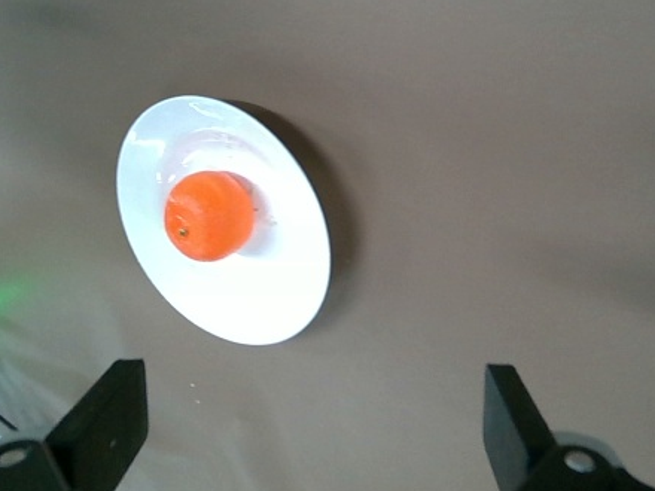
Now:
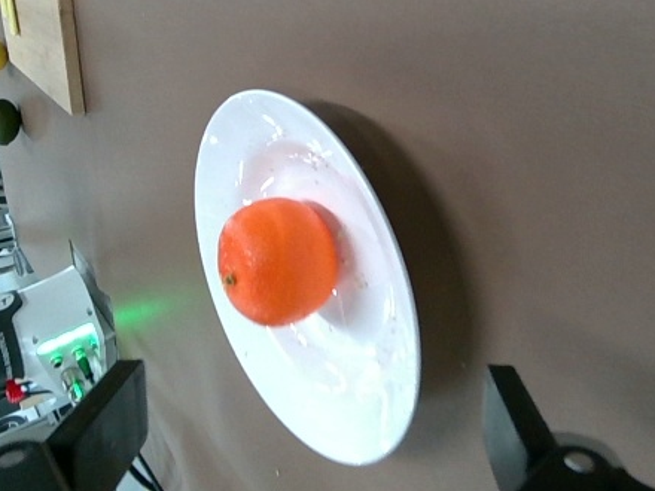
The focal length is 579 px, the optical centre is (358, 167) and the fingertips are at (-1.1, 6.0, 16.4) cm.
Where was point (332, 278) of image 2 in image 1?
[251, 223]
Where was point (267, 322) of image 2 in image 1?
[207, 258]
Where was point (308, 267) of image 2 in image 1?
[239, 215]
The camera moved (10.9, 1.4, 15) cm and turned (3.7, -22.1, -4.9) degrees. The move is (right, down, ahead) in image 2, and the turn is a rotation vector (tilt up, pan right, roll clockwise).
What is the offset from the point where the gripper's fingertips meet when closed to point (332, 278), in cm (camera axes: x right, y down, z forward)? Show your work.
Match in image 1: (251, 223)
Lens distortion: small
With the camera's turn undone = (251, 223) rotated by (-3.7, 22.1, 4.9) degrees = (471, 262)
Disparity in x = 471 - 332 = 139 px
Pixels from centre = 471 - 358 = 113 px
Depth = (focal length · move right - pixels from centre · move ahead) / disparity = (579 · 10.9 - 113 · 15) / 139 = (6311.1 - 1695) / 139 = 4616.1 / 139 = 33.2 cm
Right of the camera = (x - centre x) · depth / focal length = (332 - 358) · 33.2 / 579 = -1.5 cm
Down from the camera = (y - centre y) · depth / focal length = (278 - 167) · 33.2 / 579 = 6.4 cm
Offset = (right, down, depth) - fingertips = (-1.5, 6.4, 33.2) - (-1.1, 6.0, 16.4) = (-0.4, 0.4, 16.8) cm
Between the fingers? no
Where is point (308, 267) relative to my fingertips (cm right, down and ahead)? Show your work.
Match in image 1: (239, 215)
Lens distortion: small
With the camera's turn undone = (239, 215) rotated by (-3.7, 22.1, 4.9) degrees = (460, 252)
Disparity in x = 460 - 308 = 152 px
Pixels from centre = 460 - 358 = 102 px
Depth = (focal length · move right - pixels from centre · move ahead) / disparity = (579 · 10.9 - 102 · 15) / 152 = (6311.1 - 1530) / 152 = 4781.1 / 152 = 31.5 cm
Right of the camera = (x - centre x) · depth / focal length = (308 - 358) · 31.5 / 579 = -2.7 cm
Down from the camera = (y - centre y) · depth / focal length = (267 - 167) · 31.5 / 579 = 5.4 cm
Offset = (right, down, depth) - fingertips = (-2.7, 5.4, 31.5) - (-1.1, 6.0, 16.4) = (-1.6, -0.6, 15.1) cm
Between the fingers? no
